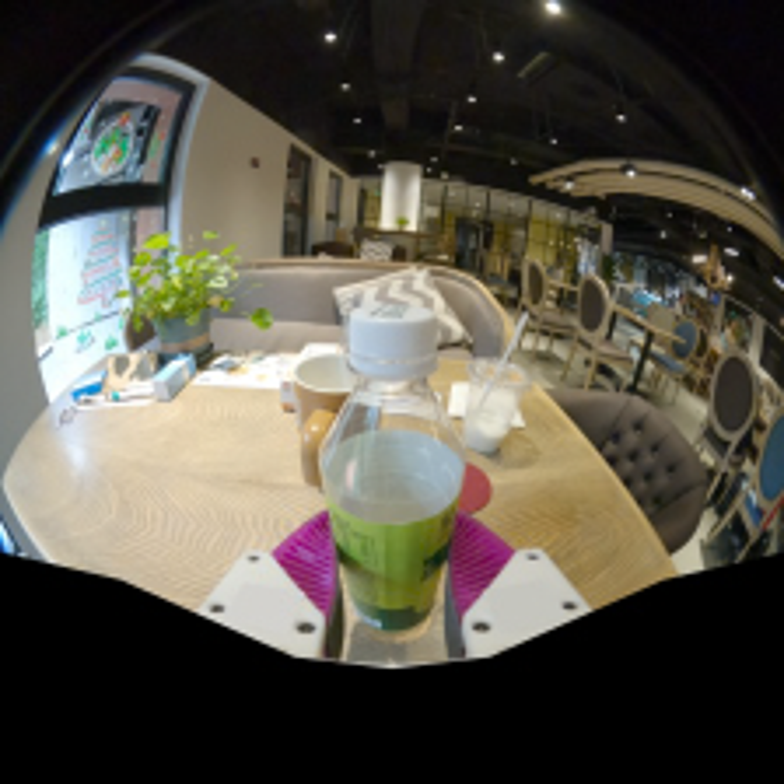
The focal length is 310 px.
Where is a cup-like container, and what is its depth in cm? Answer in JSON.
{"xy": [484, 428], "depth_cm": 38.4}
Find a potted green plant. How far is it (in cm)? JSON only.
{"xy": [176, 288], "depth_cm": 44.9}
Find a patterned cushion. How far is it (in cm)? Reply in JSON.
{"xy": [411, 288], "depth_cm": 132.7}
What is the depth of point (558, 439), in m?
0.440
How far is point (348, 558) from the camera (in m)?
0.108
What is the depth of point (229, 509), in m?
0.271
